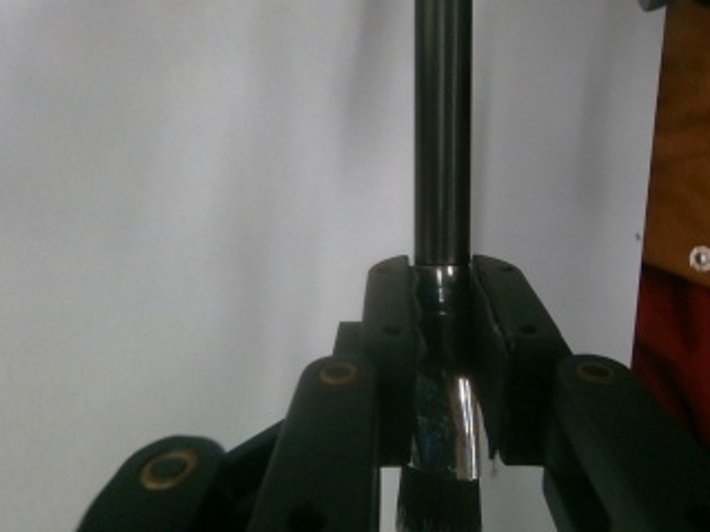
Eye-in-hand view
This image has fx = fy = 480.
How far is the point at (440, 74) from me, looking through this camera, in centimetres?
The point at (440, 74) sits about 7.9 cm away.
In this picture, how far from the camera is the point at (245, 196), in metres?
About 0.186 m.
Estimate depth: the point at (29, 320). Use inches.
Depth: 7.0 in.
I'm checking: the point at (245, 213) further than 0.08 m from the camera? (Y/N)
Y
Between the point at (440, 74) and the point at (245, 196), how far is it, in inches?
Looks like 4.7 in.
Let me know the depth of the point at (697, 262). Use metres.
Maybe 0.210 m.
